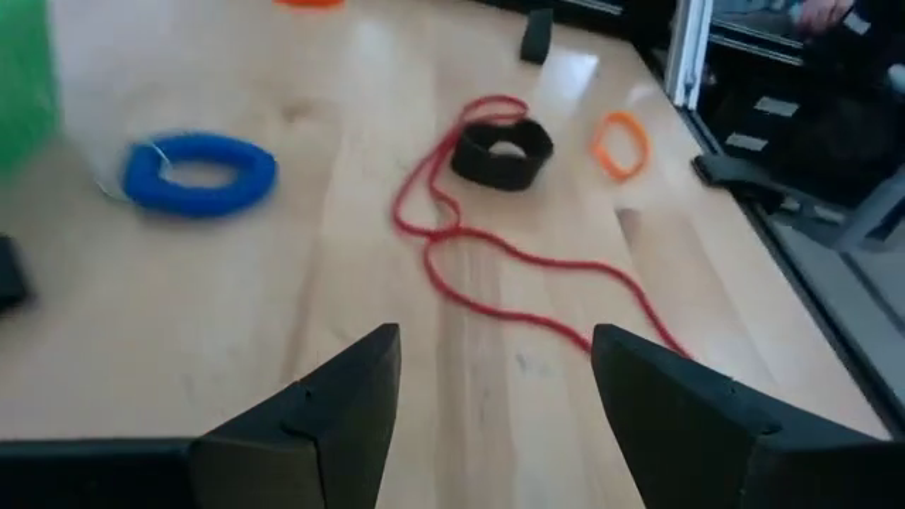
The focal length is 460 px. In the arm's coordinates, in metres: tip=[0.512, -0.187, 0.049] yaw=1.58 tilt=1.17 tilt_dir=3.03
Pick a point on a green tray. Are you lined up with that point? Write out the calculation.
Green tray: pixel (30, 112)
Spot straight below the gripper: (450, 424)
Error right in the image ~ -0.157 m
Error up in the image ~ 0.084 m
Image right, in the arm's axes = (cos(yaw), sin(yaw)) = (cos(1.58), sin(1.58)) = (-0.009, 1.000)
Image up, in the arm's axes = (-sin(yaw), cos(yaw)) = (-1.000, -0.009)
Move = error right * image right + error up * image up = -0.157 * (-0.009, 1.000) + 0.084 * (-1.000, -0.009) = (-0.083, -0.158) m
Target = tip + move = (0.512, -0.187) + (-0.083, -0.158) = (0.429, -0.345) m
Distance to move = sqrt((-0.083)**2 + (-0.158)**2) = 0.178 m
Lined up (within 0.02 m)? 0.178 >= 0.02, so no
